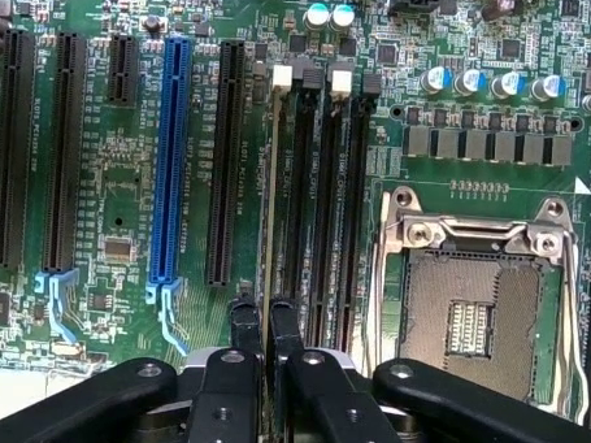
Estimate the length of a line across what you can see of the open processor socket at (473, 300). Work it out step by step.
Real size ≈ 7.7 cm
Opposite edges: (370, 290), (576, 310)
Size in the image = √((576 - 370)² + (310 - 290)²) = 207 px
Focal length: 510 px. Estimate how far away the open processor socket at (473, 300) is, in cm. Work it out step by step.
Distance = focal length · real size / size in the image = 510 · 7.7 / 207 = 19.0 cm
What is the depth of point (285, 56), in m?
0.193
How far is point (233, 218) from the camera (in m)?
0.190
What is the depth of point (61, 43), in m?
0.190
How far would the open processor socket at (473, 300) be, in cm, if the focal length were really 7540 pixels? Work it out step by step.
Distance = focal length · real size / size in the image = 7540 · 7.7 / 207 = 280.5 cm
